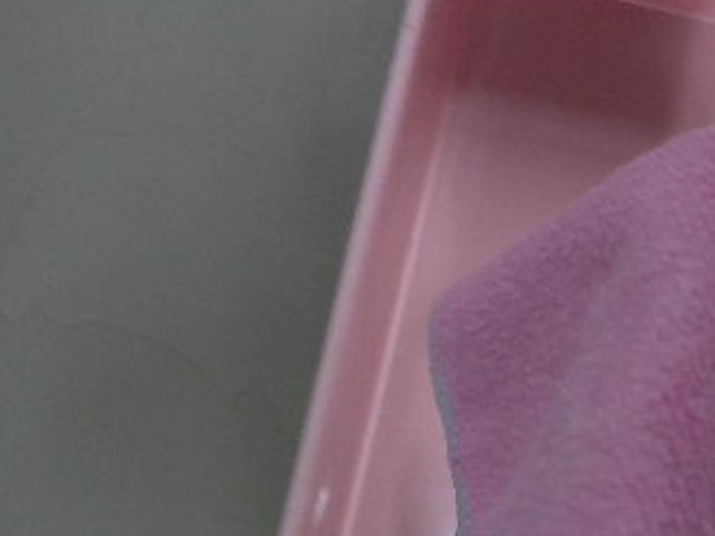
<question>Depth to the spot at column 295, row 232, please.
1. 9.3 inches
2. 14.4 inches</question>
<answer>2. 14.4 inches</answer>
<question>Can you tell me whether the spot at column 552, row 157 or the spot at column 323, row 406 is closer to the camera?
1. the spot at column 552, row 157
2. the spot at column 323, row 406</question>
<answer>2. the spot at column 323, row 406</answer>
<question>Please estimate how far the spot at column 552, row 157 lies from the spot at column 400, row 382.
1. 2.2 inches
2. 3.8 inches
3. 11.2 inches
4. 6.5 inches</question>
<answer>2. 3.8 inches</answer>
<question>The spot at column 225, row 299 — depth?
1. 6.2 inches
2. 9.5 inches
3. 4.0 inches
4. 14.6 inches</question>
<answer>4. 14.6 inches</answer>
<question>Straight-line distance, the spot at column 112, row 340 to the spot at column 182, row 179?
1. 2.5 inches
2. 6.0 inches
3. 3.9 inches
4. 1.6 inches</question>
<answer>1. 2.5 inches</answer>
